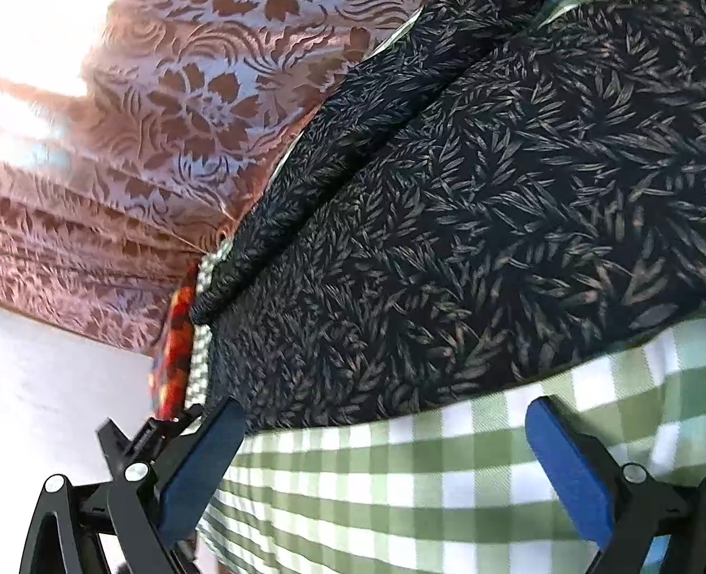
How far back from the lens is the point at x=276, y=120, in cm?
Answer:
47.9 centimeters from the camera.
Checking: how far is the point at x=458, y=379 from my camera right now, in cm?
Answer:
It's about 12.2 centimeters away.
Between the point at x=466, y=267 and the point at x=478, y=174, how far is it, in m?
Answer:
I'd say 0.048 meters.
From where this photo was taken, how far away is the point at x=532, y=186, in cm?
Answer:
Approximately 11.8 centimeters.
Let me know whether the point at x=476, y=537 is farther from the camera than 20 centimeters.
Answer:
no
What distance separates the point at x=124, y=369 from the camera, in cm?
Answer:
It's about 160.1 centimeters away.
